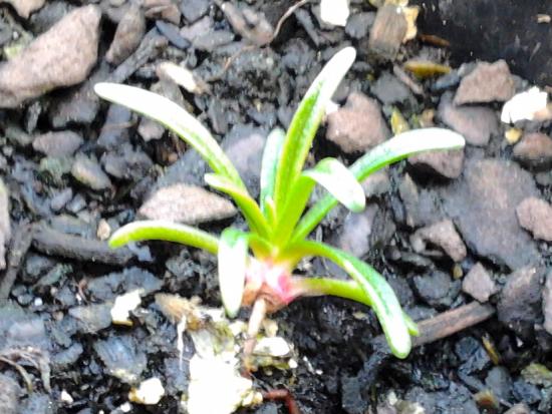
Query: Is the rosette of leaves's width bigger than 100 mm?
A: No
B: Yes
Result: A
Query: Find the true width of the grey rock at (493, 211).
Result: 13 mm.
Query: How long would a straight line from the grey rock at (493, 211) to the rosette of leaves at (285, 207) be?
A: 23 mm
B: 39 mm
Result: B
